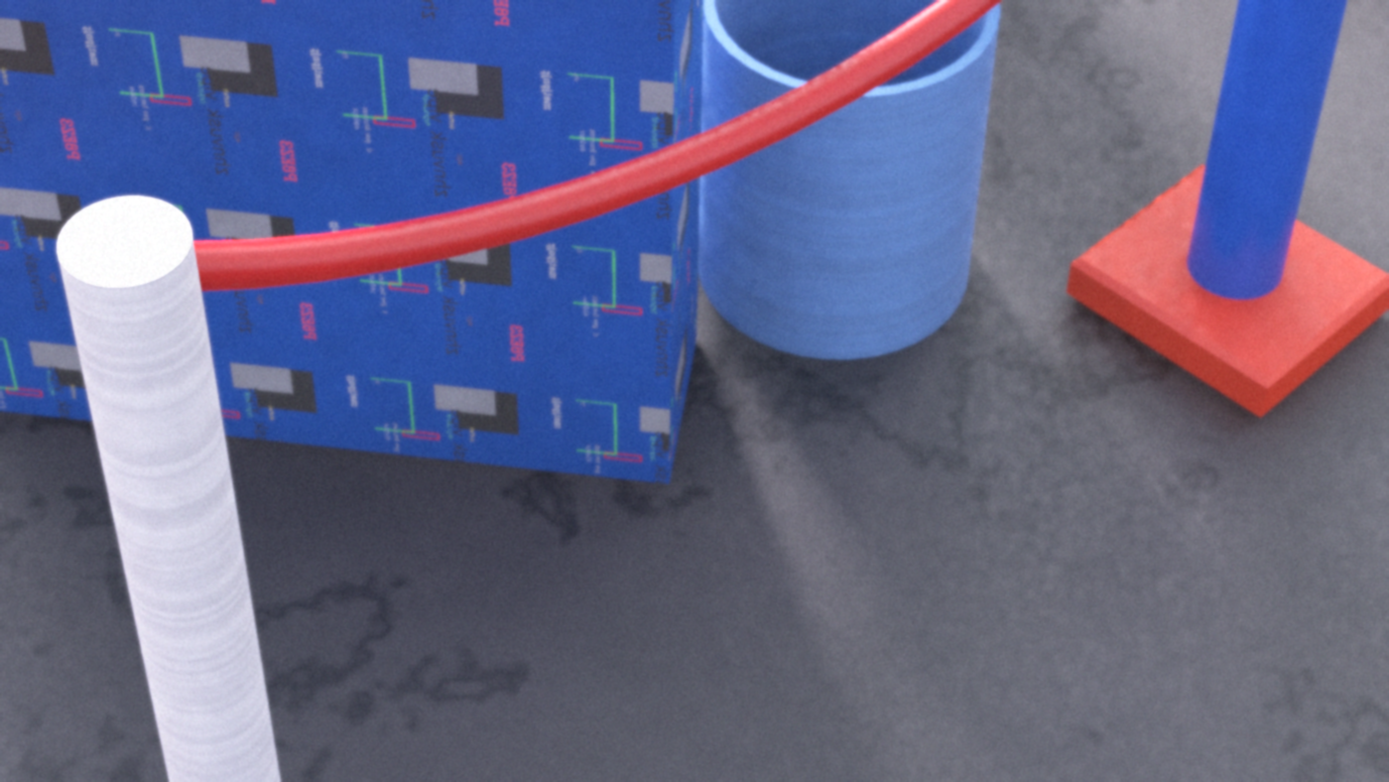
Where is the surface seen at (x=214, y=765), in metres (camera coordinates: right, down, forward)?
(-0.087, 0.068, 0.490)

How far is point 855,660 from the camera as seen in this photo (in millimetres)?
665

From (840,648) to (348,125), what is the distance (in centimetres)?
17.5

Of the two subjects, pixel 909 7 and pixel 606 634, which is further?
pixel 909 7

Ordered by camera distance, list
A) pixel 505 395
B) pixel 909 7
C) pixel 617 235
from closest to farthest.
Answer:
pixel 617 235
pixel 505 395
pixel 909 7

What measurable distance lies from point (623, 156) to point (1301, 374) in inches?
8.37

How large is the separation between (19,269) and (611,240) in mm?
154

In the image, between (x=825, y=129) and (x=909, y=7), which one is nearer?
(x=825, y=129)

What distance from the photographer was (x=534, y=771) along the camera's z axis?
0.640 m

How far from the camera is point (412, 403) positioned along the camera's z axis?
2.278 feet

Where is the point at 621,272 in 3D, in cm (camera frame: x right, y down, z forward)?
(-1.8, -2.9, 65.1)

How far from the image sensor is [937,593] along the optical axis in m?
0.680

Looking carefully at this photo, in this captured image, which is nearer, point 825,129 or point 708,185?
point 825,129

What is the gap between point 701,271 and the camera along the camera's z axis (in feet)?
2.469

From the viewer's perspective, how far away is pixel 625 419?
0.688 meters

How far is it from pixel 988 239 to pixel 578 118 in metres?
0.190

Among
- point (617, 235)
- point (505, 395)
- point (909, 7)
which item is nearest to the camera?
point (617, 235)

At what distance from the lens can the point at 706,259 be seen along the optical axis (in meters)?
0.745

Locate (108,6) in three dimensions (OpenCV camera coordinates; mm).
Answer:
(-133, -87, 613)

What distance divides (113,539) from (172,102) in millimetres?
122

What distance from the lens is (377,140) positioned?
63.1 cm

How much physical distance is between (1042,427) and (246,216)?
0.218 meters

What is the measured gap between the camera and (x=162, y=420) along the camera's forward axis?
0.425 metres
